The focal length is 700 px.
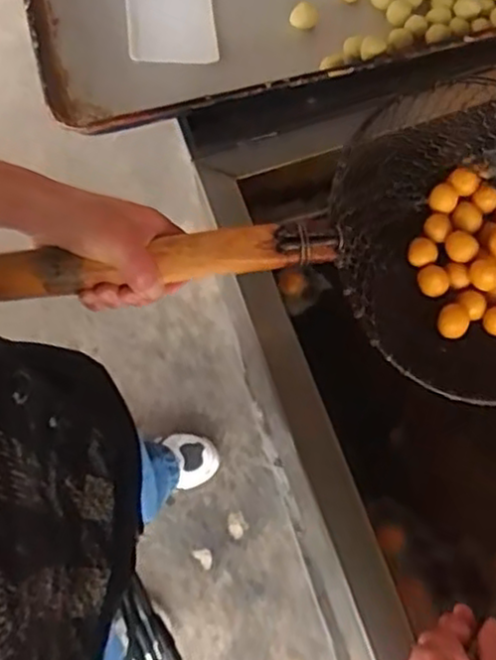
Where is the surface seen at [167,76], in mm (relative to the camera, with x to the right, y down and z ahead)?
(-90, -284, 751)

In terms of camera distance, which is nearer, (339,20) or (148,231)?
(148,231)

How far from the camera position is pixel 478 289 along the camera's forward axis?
66.2 cm

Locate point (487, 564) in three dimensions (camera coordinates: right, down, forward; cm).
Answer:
(21.8, 20.4, 67.5)

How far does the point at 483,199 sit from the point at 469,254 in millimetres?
66

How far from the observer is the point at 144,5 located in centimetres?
75.4

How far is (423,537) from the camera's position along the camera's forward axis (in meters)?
0.71

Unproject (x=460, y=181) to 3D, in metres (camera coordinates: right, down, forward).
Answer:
(0.214, -0.150, 0.677)

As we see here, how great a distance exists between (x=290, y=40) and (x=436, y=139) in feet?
0.68

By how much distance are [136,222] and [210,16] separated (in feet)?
1.14

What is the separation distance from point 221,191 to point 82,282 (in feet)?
0.77

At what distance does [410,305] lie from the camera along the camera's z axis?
25.90 inches

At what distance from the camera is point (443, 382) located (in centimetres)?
61.7

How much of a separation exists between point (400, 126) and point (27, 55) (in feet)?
4.97

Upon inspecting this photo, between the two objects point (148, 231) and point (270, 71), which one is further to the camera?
point (270, 71)

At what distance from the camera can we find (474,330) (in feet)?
2.17

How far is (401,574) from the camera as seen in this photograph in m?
0.70

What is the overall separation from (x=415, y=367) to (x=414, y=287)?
89 mm

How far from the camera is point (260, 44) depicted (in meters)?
0.75

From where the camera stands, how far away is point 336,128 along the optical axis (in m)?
0.72
